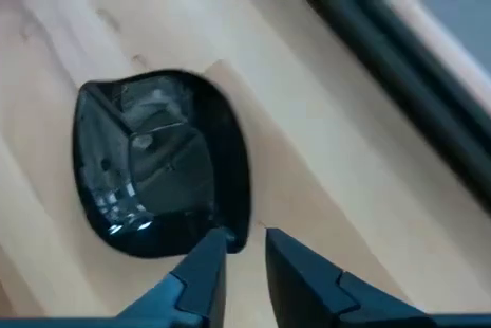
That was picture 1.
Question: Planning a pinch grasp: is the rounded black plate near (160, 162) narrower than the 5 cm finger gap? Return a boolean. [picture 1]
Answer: False

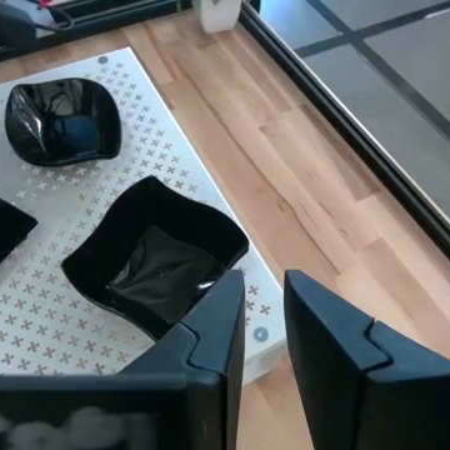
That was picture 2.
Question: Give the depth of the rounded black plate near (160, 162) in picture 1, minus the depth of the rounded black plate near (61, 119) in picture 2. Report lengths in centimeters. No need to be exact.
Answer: -15 cm.

